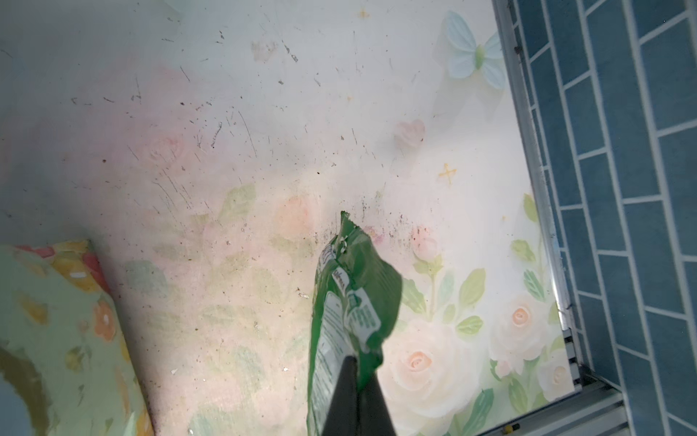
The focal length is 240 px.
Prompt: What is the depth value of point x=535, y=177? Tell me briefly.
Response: 0.352 m.

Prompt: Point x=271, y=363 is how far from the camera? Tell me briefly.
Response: The depth is 0.273 m.

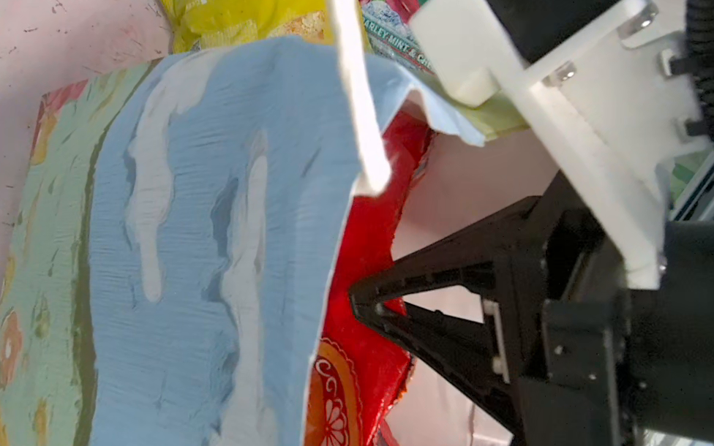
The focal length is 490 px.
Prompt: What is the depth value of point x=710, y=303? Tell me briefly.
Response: 0.130 m.

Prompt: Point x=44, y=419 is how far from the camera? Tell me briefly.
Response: The depth is 0.167 m.

